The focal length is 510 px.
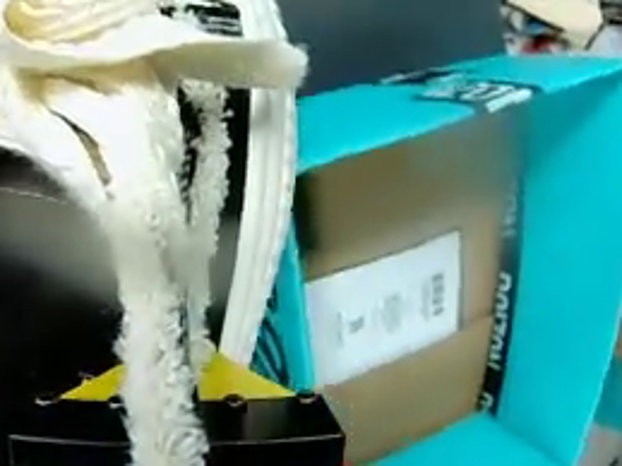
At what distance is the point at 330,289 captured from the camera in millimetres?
430

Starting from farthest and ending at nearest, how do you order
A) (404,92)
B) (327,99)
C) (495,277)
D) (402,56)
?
(495,277) > (402,56) > (327,99) > (404,92)

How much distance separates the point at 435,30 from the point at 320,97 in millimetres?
131

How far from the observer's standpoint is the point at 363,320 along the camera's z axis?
0.456 metres

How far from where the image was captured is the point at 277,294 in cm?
26.7

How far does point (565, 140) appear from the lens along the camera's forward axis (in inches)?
15.21

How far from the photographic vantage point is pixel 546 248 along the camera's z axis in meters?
0.435

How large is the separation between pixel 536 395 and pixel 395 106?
36.9 cm

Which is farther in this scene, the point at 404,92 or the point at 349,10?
the point at 349,10

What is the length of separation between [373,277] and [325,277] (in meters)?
0.048

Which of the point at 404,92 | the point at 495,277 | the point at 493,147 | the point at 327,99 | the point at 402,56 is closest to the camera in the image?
the point at 404,92

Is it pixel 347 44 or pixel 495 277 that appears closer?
pixel 347 44

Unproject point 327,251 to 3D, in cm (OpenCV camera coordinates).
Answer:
(1.4, 1.5, 41.7)

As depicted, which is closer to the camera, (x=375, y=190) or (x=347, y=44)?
(x=347, y=44)

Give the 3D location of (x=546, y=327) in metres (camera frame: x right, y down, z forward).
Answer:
(0.234, 0.096, 0.456)

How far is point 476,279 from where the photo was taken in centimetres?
49.5

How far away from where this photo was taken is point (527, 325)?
477 millimetres

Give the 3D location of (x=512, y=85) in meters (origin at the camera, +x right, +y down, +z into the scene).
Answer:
(0.123, -0.081, 0.276)

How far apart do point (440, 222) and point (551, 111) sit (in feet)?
0.460

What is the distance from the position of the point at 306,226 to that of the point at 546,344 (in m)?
0.275

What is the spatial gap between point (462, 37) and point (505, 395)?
0.373 meters

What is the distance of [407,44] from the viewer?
15.52 inches

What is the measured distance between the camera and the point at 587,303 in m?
0.405
